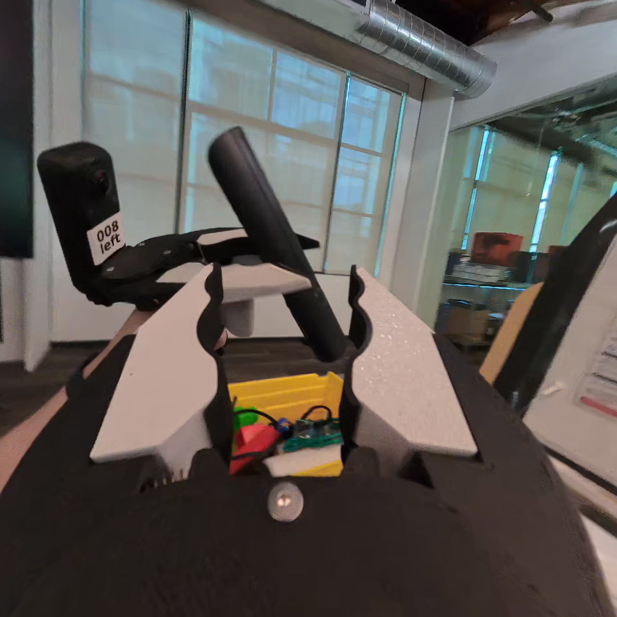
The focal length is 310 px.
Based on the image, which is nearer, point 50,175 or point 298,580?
point 298,580

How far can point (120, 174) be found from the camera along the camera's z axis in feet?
7.62

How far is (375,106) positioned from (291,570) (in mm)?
3911

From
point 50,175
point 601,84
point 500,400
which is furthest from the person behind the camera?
point 601,84

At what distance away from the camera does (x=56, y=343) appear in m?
2.42

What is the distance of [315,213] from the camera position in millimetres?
3168

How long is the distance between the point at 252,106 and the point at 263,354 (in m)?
2.29

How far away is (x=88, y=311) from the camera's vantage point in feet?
7.88

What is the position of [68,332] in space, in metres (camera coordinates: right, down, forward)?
(-1.956, 0.174, 2.372)

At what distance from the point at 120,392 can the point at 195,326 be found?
27mm

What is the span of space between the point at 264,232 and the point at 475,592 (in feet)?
0.55

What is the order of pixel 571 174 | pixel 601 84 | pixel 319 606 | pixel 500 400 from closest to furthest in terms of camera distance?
pixel 319 606 → pixel 500 400 → pixel 601 84 → pixel 571 174

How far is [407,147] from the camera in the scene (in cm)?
338.9

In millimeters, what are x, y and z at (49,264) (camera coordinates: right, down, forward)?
(-1948, -346, 2146)

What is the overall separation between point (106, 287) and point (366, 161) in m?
3.56

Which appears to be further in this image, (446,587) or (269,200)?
(269,200)

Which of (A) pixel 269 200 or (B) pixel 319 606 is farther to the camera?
(A) pixel 269 200

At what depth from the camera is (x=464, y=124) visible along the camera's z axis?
9.882ft

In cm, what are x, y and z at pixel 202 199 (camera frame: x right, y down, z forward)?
(-97.5, -101.4, 264.9)

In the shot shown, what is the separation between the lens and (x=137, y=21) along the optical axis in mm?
2114

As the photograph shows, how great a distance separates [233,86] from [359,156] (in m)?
1.44

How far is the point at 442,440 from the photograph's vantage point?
6.7 centimetres

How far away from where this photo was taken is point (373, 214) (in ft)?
11.44
